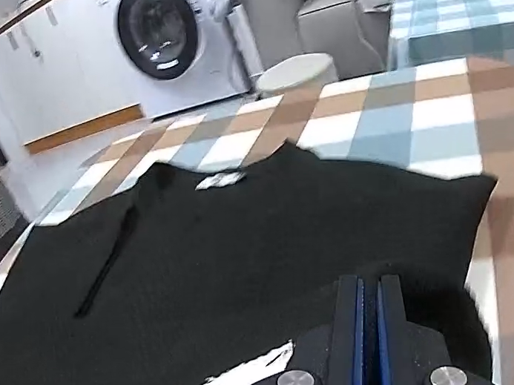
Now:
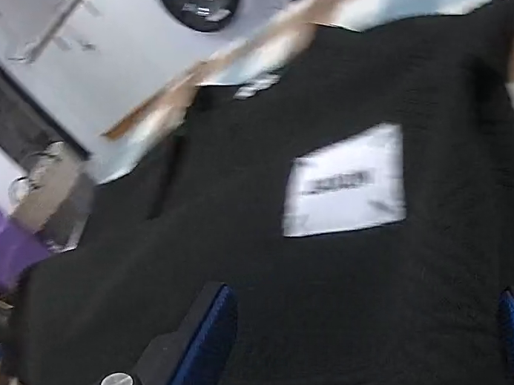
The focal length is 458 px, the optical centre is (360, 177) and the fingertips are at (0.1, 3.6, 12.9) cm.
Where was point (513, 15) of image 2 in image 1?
[480, 198]
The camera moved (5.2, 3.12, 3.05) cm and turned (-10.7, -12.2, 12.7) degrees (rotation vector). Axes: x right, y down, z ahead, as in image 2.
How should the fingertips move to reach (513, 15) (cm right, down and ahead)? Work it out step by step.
In image 1: (480, 198)
Lens distortion: too large to triangulate
Depth by eye: about 26.9 cm
Right of the camera: about 9.9 cm
Down from the camera: about -10.4 cm
From the fingertips = (right, down, depth) - fingertips = (9.9, -10.4, 26.9) - (0.1, 3.6, 12.9) = (9.8, -14.0, 14.0) cm
Between the fingers? no
